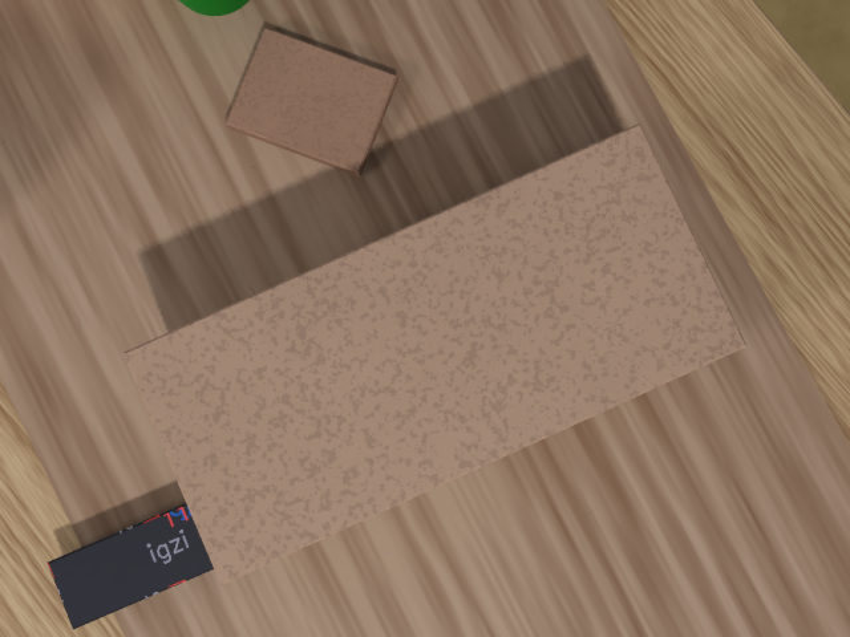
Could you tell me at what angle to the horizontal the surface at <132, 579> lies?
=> 0°
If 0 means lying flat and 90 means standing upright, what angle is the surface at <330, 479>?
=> 0°
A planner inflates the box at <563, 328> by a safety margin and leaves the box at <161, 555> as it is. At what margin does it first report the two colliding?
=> 8 millimeters
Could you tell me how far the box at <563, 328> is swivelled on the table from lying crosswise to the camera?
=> 24°
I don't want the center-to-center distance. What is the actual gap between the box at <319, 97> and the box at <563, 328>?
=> 39 millimeters
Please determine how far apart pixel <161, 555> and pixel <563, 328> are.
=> 178 millimeters
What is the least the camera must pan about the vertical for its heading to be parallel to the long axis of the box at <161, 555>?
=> 68°
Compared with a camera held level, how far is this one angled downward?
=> 85°
